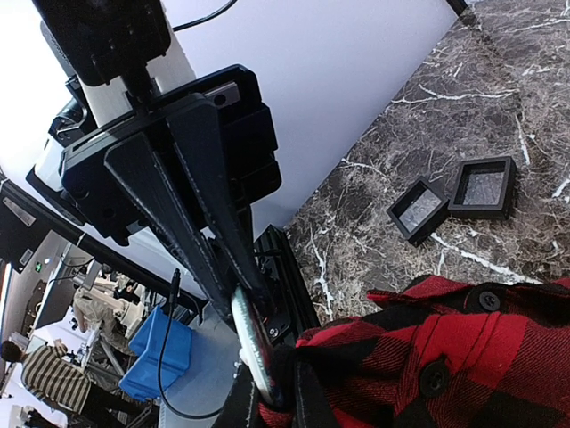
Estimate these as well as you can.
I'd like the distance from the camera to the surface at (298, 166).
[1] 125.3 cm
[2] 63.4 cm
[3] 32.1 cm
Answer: [2] 63.4 cm
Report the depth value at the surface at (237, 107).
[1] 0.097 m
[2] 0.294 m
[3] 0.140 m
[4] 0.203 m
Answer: [3] 0.140 m
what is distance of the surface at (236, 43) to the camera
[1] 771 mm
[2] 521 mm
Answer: [2] 521 mm
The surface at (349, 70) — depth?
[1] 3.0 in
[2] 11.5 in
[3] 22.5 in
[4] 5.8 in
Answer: [3] 22.5 in
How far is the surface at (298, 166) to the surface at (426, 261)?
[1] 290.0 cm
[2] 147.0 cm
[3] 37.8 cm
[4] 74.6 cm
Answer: [3] 37.8 cm
